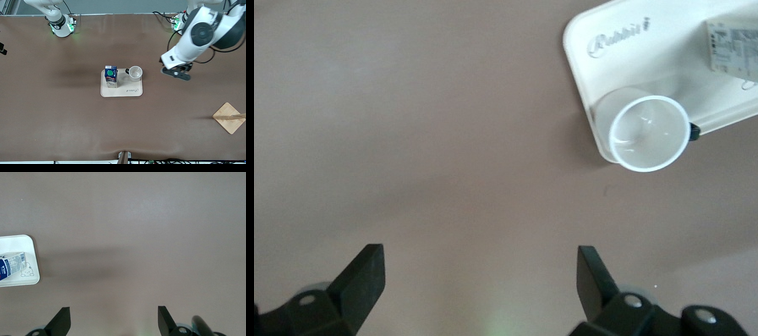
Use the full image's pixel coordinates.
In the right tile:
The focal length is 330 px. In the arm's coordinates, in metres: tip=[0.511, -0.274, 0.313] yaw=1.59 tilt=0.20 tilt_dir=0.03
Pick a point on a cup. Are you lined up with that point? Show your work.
Cup: at (648, 134)
Going straight down, the gripper lands at: (492, 120)
Gap right in the image ≈ 0.225 m
Gap up in the image ≈ -0.025 m
Image right, in the arm's axes = (cos(yaw), sin(yaw)) = (cos(1.59), sin(1.59)) = (-0.019, 1.000)
Image up, in the arm's axes = (-sin(yaw), cos(yaw)) = (-1.000, -0.019)
Move = gap right × image right + gap up × image up = 0.225 × (-0.019, 1.000) + (-0.025) × (-1.000, -0.019) = (0.021, 0.225) m
Target = tip + move = (0.511, -0.274) + (0.021, 0.225) = (0.532, -0.049) m
Distance to move = √(0.021² + 0.225²) = 0.226 m
Lined up (within 0.02 m)? 0.226 ≥ 0.02, so no
